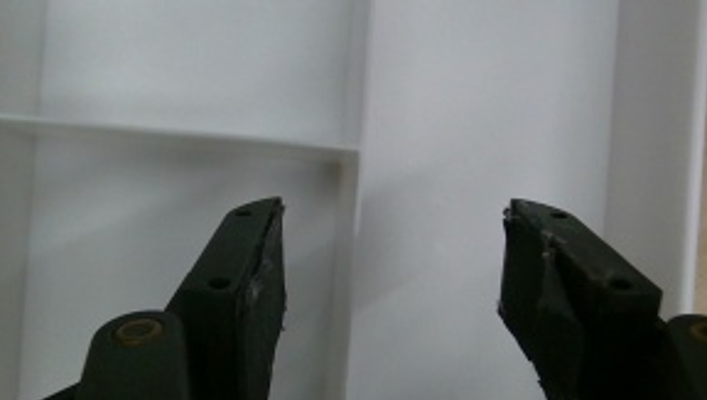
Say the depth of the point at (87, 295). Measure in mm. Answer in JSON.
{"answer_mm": 133}
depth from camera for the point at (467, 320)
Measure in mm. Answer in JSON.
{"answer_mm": 148}
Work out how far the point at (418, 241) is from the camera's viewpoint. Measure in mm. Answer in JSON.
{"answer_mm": 147}
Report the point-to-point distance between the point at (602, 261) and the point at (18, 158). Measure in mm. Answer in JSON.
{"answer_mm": 127}
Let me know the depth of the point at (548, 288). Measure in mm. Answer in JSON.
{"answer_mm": 85}
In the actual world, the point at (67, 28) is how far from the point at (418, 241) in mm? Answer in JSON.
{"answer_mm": 105}
